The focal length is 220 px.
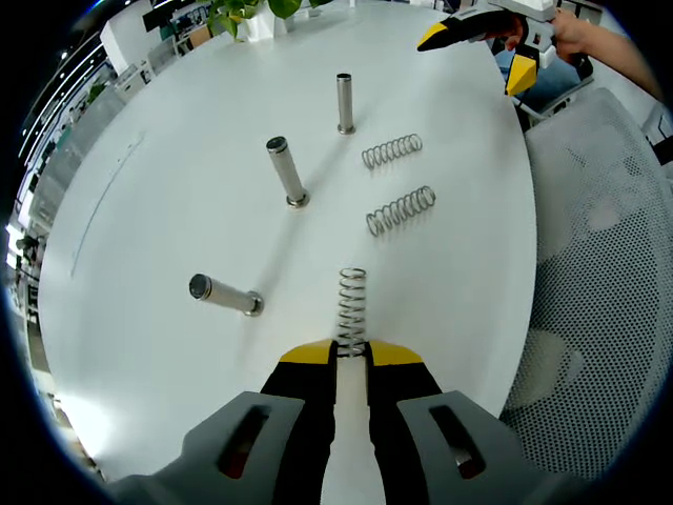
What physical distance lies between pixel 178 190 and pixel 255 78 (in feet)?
0.72

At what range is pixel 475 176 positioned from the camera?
16.7 cm

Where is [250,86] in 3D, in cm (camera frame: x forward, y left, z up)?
(23.9, 13.8, 23.1)

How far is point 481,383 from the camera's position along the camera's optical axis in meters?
0.11

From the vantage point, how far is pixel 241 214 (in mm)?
159

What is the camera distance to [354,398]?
112mm

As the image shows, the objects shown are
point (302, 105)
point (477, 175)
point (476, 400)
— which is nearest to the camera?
point (476, 400)

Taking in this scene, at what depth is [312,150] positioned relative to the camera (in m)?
0.18

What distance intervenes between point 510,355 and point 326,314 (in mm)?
136

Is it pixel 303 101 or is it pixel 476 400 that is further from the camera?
pixel 303 101

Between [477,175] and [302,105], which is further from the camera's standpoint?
[302,105]

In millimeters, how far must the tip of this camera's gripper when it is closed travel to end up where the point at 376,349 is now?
20

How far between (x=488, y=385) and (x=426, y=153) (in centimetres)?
19.2

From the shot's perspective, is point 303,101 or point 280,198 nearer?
point 280,198

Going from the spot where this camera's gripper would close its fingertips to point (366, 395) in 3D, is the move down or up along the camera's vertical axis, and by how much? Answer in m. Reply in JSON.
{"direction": "down", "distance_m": 0.030}

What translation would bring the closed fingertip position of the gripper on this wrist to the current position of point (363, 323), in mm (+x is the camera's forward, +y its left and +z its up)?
(13, -6, 13)

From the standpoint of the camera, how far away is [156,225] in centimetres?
16.0

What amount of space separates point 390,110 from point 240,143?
0.518 feet

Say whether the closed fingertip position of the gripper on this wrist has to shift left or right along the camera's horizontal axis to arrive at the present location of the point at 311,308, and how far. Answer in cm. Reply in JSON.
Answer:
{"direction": "left", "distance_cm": 2.5}

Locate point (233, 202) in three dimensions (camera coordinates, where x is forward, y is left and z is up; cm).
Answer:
(16.3, 9.2, 3.6)

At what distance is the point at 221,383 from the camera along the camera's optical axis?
0.373ft

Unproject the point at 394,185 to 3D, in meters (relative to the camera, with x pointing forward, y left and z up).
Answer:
(0.163, -0.037, 0.047)

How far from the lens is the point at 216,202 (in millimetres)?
164

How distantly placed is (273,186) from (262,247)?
0.05 m

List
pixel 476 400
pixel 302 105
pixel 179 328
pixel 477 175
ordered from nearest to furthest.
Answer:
pixel 476 400
pixel 179 328
pixel 477 175
pixel 302 105

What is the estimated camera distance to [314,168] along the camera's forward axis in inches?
6.74

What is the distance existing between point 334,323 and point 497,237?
0.14 m
